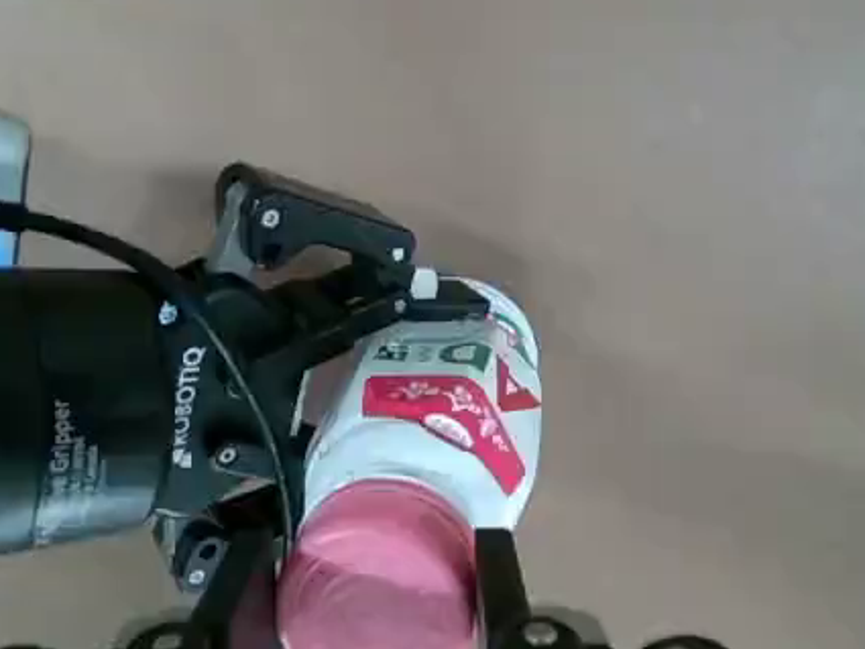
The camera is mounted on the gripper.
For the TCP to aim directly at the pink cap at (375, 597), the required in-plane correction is 0 millimeters to the left and 3 millimeters down.
